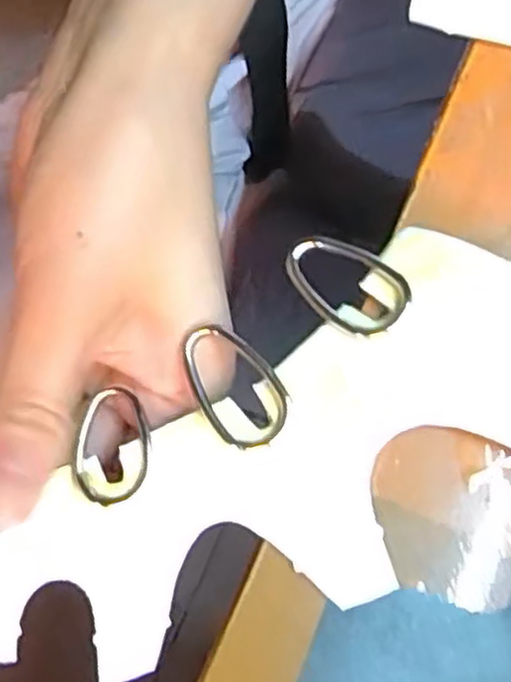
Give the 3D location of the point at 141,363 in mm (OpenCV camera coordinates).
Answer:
(-29, 6, 186)

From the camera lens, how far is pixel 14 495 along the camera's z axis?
16.1 centimetres

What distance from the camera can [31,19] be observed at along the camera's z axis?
297 mm

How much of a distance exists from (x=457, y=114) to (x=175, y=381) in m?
0.101

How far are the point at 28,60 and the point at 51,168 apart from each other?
16.3cm

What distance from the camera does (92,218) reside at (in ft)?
0.546

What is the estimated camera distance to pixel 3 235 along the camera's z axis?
1.142ft

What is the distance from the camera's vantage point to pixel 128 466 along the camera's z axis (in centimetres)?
17.8

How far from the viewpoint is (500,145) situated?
19.7 cm

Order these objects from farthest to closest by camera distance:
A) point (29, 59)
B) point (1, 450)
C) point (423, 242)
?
point (29, 59), point (423, 242), point (1, 450)

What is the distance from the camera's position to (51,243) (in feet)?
0.546

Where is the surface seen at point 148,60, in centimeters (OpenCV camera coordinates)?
(-2.6, -6.6, 17.5)

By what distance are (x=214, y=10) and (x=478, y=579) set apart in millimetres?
154

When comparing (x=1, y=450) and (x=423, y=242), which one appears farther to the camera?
(x=423, y=242)

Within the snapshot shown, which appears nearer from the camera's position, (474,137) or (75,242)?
(75,242)

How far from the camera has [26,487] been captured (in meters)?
0.162

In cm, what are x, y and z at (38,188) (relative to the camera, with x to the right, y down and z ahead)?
(-5.1, -3.5, 17.1)

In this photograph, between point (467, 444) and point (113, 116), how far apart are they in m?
0.112

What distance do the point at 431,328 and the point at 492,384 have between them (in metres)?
0.019

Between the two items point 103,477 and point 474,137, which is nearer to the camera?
point 103,477

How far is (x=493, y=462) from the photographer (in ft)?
0.587

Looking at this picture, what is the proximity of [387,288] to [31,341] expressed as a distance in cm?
8.6

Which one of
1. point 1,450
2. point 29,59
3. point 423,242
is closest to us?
point 1,450
